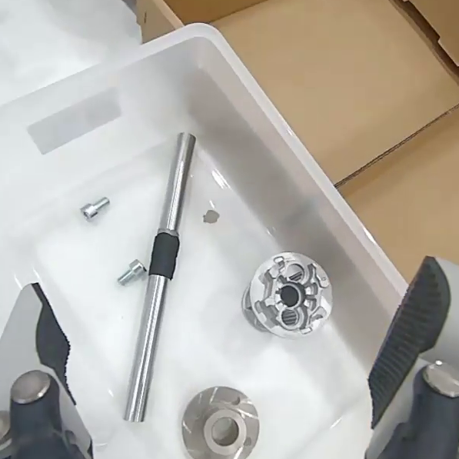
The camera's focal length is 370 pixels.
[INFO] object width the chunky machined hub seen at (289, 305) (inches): 2.3
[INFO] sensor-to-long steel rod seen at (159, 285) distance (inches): 10.7
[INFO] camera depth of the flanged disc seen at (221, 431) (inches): 10.2
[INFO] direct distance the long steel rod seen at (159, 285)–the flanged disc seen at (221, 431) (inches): 4.4
